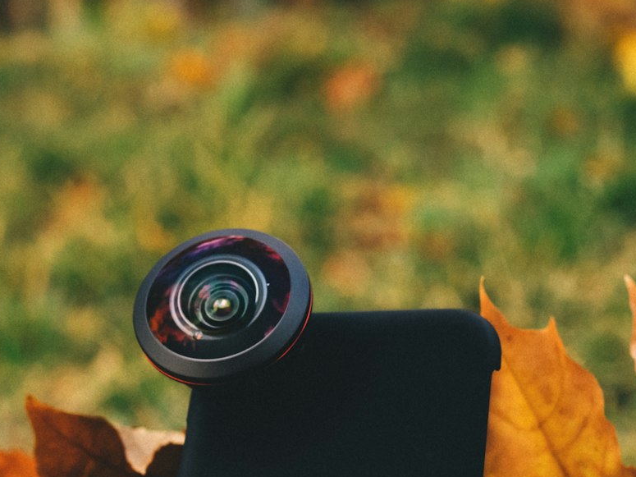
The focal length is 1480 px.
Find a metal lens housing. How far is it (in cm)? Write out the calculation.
Position in the image: (221, 305)
Endpoints: (139, 342), (304, 268)
Apparent size = sqrt((304 - 139)^2 + (342 - 268)^2) = 181 px
Actual size: about 4.0 cm
Depth = focal length * actual size / apparent size = 1480 * 4.0 / 181 = 32.7 cm
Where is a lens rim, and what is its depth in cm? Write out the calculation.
Position in the image: (245, 355)
Endpoints: (147, 355), (309, 279)
Apparent size = sqrt((309 - 147)^2 + (355 - 279)^2) = 179 px
Actual size: about 3.9 cm
Depth = focal length * actual size / apparent size = 1480 * 3.9 / 179 = 32.2 cm
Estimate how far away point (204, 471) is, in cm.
34.0
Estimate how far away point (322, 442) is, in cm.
33.7
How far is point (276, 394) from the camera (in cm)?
34.3
